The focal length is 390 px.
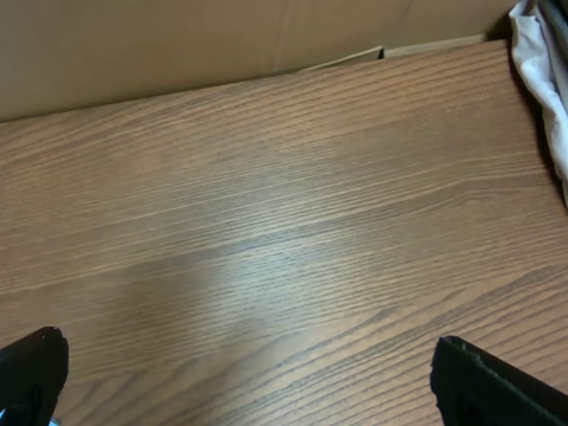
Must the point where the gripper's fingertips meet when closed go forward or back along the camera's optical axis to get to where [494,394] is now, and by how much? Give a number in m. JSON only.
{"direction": "back", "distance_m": 0.019}

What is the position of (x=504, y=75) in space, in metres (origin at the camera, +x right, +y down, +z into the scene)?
(0.247, -0.155, 0.451)

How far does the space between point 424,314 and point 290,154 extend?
0.655 ft

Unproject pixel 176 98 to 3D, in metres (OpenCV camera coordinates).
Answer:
(-0.109, -0.116, 0.384)

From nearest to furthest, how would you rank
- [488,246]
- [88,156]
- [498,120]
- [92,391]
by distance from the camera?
[92,391] < [88,156] < [488,246] < [498,120]

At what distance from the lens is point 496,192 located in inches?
16.33

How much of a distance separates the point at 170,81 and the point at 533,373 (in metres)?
0.445

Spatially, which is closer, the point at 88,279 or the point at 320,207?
the point at 88,279

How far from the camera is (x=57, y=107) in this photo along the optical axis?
0.355 m

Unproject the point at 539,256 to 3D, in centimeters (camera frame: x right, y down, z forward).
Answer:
(25.5, 4.3, 40.5)

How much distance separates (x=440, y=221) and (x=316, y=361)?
0.185 metres

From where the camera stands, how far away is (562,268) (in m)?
0.406

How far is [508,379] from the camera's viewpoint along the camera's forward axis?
73 millimetres

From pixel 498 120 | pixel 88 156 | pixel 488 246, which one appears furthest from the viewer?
pixel 498 120

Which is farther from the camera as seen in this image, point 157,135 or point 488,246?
point 488,246

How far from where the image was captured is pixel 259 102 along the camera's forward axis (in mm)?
397

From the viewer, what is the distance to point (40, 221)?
0.335 metres

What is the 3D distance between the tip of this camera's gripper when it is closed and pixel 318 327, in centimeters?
27.2

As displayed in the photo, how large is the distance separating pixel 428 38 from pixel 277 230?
0.293 meters

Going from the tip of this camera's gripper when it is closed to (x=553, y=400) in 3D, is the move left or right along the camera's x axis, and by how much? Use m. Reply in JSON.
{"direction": "right", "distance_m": 0.053}

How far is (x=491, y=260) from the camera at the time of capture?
0.396 m

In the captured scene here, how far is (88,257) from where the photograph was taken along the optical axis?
0.335m

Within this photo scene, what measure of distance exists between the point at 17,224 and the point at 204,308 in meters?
0.188

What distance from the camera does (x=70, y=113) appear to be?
1.193ft

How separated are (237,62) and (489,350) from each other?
1.205 feet

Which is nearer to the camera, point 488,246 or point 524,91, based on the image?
point 488,246

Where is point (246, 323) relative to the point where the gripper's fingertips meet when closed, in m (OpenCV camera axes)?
(-0.025, 0.066, 0.250)
